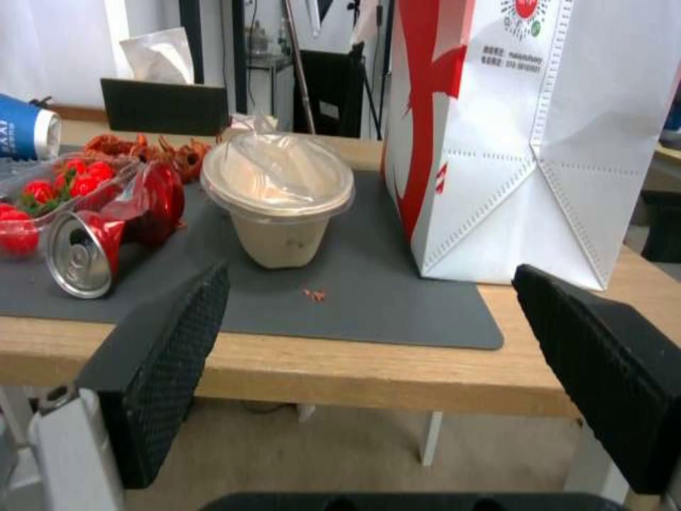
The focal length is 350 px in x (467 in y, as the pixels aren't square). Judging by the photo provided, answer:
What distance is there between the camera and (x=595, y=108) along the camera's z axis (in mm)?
296

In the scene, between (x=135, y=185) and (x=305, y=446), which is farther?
(x=305, y=446)

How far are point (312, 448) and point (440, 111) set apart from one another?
0.998 m

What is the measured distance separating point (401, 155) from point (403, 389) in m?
0.222

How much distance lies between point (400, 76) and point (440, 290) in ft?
0.620

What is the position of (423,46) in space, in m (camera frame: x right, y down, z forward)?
(0.082, -0.150, 0.329)

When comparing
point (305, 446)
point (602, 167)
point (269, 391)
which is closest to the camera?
point (269, 391)

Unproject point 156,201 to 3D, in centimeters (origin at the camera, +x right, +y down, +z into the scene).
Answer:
(-17.6, -3.8, 33.3)

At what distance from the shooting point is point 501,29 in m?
0.274

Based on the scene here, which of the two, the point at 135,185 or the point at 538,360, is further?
the point at 135,185

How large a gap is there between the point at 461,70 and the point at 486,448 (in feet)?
3.729

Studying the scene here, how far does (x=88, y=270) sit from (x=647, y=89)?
0.476 m

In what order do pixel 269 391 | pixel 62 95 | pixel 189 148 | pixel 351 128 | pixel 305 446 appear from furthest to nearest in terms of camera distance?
pixel 351 128, pixel 305 446, pixel 62 95, pixel 189 148, pixel 269 391

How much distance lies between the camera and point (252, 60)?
172.0cm

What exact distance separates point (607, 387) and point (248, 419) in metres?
1.223

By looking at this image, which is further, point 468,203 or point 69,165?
point 69,165

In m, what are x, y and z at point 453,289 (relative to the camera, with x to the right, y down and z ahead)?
(0.111, 0.025, 0.328)

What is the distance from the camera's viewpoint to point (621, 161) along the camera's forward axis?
307 millimetres

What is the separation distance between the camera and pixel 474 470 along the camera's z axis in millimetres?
1087

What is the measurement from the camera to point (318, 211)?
0.278 m

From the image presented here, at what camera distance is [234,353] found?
244 millimetres

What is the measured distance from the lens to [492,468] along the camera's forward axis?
43.16 inches

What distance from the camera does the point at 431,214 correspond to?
31.3cm
